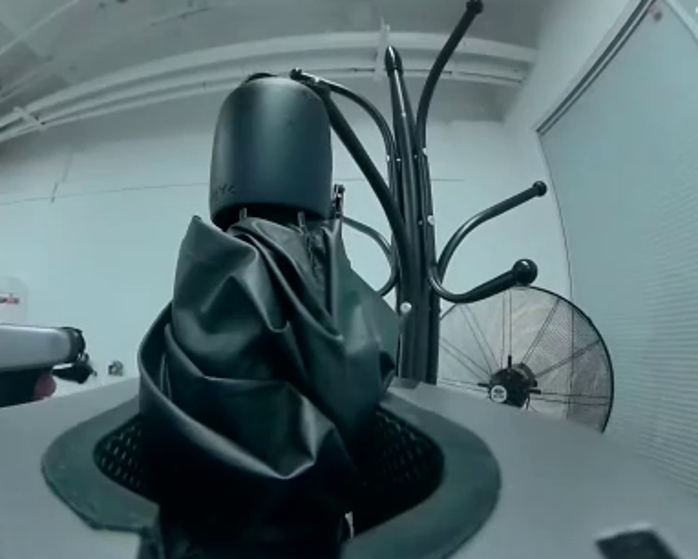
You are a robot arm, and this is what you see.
What's the range from the camera to the umbrella @ (256, 366)? Tell me briefly. Its depth is about 0.07 m.
Give me the range from the camera to the spot at (136, 94). Tell me briefly. Roughly 1.21 m from the viewpoint.
From the camera, how far is the spot at (463, 72)? Tell me briefly. Its depth is about 1.44 m.
